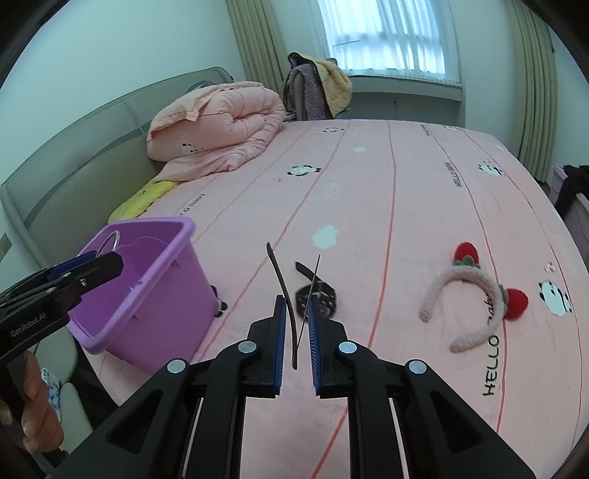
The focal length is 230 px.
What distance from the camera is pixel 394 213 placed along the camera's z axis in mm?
522

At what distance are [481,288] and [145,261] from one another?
0.723m

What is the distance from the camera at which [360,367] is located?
0.066 metres

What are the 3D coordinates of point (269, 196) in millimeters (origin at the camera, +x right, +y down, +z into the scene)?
(-85, -177, 706)

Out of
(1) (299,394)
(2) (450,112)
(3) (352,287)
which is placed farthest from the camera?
(2) (450,112)

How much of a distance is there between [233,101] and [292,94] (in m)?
0.736

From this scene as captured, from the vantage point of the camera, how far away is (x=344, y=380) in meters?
0.066

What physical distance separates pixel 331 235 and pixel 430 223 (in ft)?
0.804

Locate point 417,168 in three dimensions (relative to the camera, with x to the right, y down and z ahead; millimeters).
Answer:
(430, -295, 678)

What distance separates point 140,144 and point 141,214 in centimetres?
49.3

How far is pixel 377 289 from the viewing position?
0.378m

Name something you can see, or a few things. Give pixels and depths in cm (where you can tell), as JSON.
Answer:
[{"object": "thin dark hair clip", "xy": [281, 279]}, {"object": "fuzzy headband", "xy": [475, 279], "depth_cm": 31.8}, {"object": "black watch", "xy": [320, 299]}]

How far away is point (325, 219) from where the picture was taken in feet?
1.835

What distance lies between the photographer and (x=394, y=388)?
0.200 ft

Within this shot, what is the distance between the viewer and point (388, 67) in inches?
72.15

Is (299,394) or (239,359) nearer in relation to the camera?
(239,359)

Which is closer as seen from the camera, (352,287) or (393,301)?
(393,301)

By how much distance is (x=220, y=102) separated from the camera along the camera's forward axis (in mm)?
814
